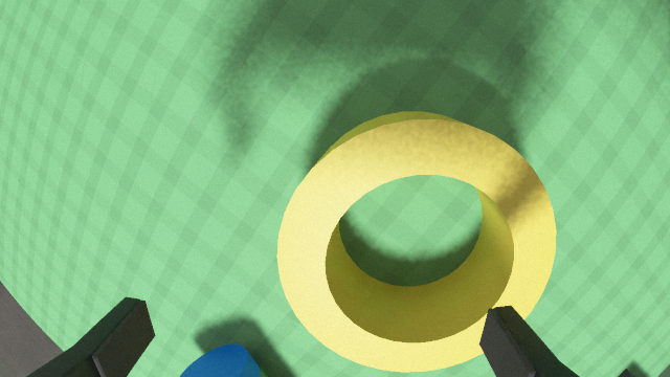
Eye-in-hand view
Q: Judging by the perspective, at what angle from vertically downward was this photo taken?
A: 18°
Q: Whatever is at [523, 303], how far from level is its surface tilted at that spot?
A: 0°
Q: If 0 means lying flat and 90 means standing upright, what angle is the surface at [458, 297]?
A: 90°
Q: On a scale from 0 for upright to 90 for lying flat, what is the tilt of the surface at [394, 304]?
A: 0°
